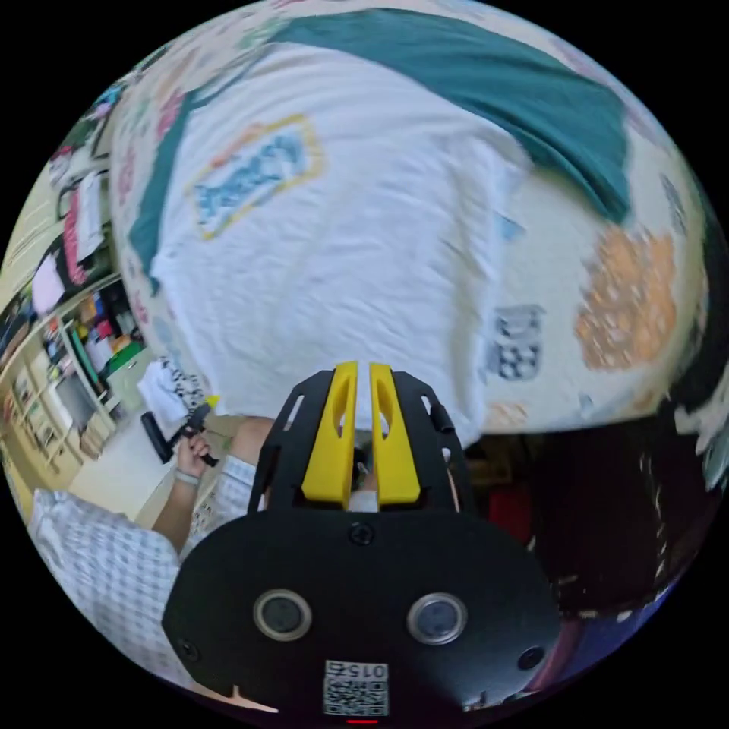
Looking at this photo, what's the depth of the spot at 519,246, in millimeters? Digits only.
132
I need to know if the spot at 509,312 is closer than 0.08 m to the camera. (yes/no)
no
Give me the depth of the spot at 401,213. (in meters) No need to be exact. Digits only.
0.15
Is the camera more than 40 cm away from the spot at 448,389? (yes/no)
no
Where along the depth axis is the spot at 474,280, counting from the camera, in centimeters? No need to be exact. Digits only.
16
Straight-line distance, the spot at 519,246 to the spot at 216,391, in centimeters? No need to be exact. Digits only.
58
